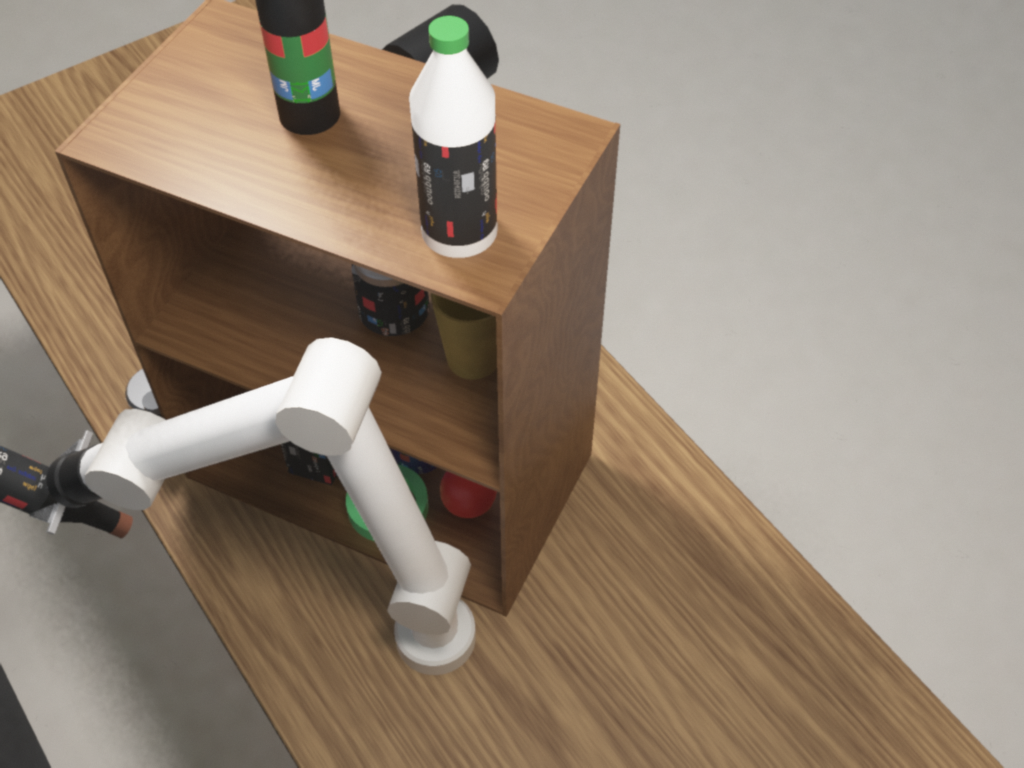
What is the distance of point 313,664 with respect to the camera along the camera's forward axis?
4.895ft

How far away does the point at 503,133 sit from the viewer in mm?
1193

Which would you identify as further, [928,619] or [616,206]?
[616,206]

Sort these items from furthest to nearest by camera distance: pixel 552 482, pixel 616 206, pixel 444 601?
pixel 616 206 > pixel 552 482 > pixel 444 601

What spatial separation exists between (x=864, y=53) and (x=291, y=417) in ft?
9.16

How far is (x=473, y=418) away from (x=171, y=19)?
262.9cm

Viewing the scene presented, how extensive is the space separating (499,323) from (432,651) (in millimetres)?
547

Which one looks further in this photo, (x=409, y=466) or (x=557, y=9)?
(x=557, y=9)

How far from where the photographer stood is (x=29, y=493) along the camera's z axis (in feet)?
4.74

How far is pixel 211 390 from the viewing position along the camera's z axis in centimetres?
161.8

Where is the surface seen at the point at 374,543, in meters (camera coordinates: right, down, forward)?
(-0.176, 0.204, 1.584)

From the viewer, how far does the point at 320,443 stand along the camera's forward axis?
1130mm

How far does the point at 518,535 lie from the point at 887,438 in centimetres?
149.7

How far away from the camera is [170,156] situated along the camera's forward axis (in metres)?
1.18

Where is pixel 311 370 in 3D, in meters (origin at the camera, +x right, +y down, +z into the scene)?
(-0.181, -0.012, 1.116)

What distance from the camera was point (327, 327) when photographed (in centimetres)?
142.3

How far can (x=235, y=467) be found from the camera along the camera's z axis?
5.423ft

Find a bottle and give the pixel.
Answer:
(454,145)
